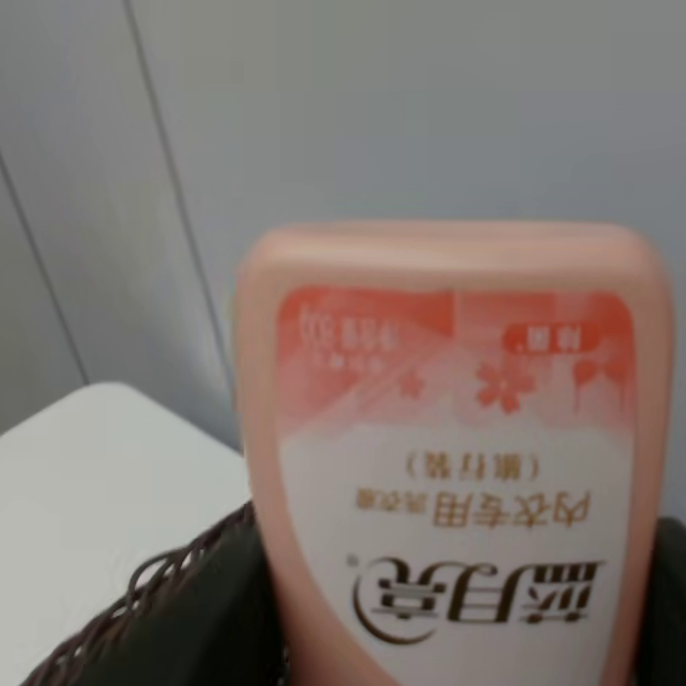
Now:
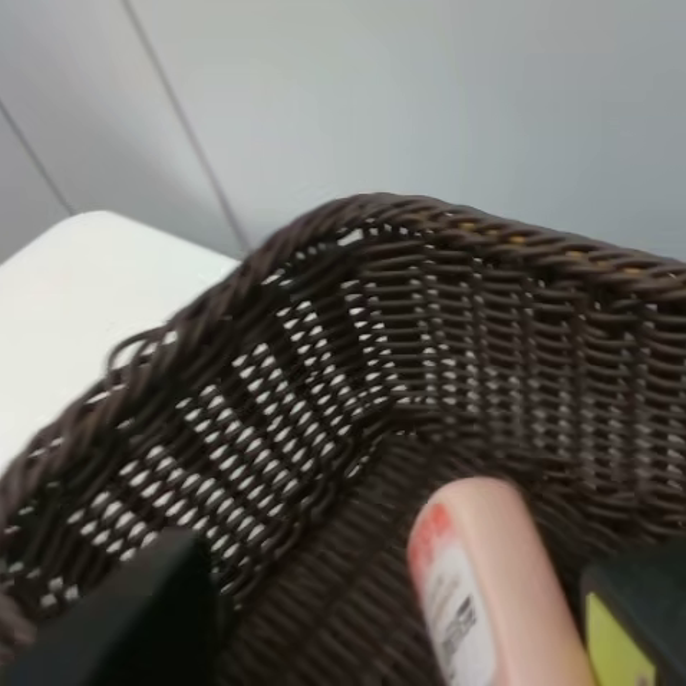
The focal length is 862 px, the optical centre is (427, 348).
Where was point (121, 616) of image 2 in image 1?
on the gripper
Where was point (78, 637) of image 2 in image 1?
on the gripper
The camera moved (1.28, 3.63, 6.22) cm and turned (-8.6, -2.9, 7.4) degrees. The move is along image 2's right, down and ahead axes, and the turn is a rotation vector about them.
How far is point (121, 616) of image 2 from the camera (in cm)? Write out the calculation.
Match in image 1: it moves with the camera, so can't triangulate
Depth ≈ 10.5 cm
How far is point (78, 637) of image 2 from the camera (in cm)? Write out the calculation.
Match in image 1: it moves with the camera, so can't triangulate
Depth ≈ 10.2 cm
